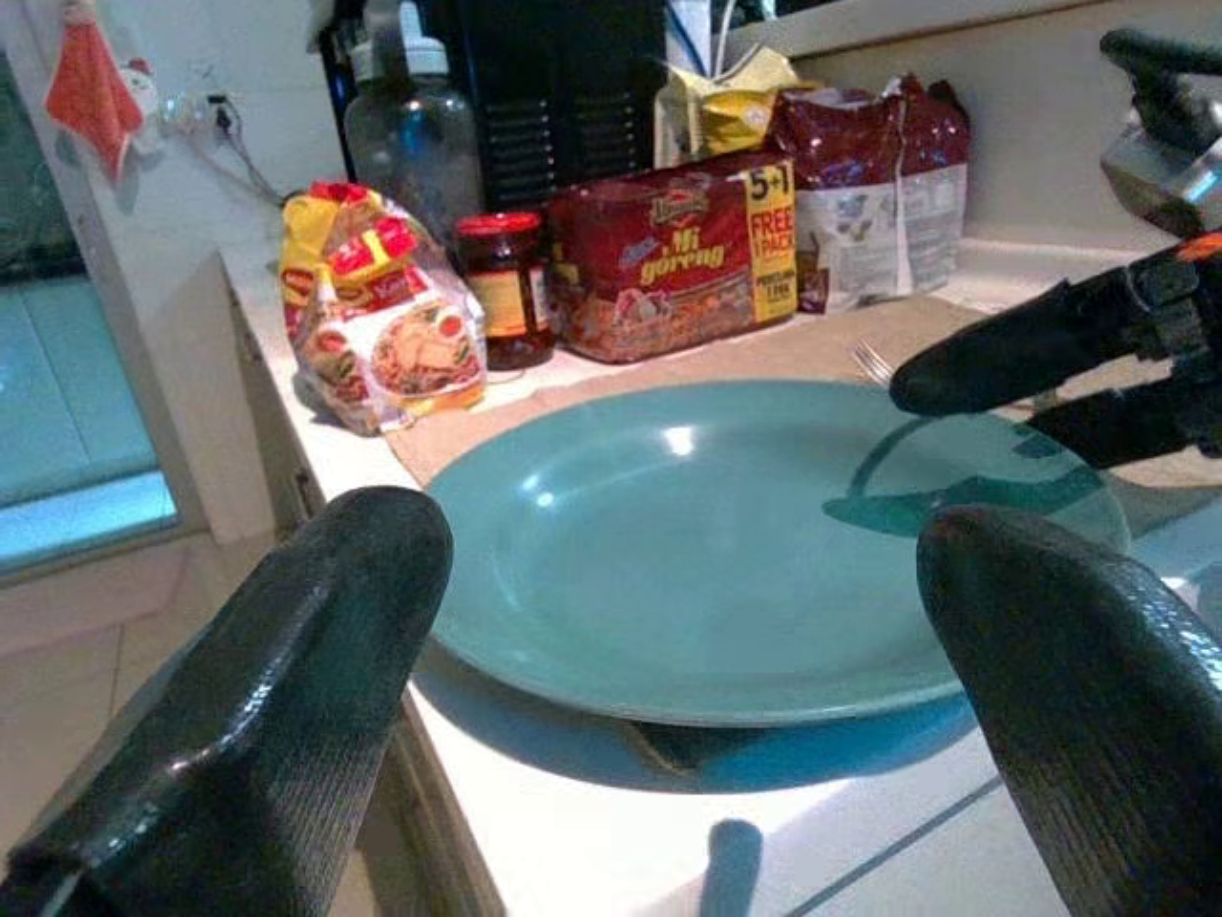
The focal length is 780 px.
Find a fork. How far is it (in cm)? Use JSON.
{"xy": [867, 358], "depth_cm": 45.0}
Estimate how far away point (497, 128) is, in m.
0.646
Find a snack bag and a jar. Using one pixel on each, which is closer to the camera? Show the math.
Snack bag: at (388, 325), depth: about 44.3 cm
Jar: at (499, 243), depth: about 51.9 cm
Comparison: 44.3 < 51.9
Answer: snack bag
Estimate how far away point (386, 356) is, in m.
0.441
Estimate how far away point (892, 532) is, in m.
0.278
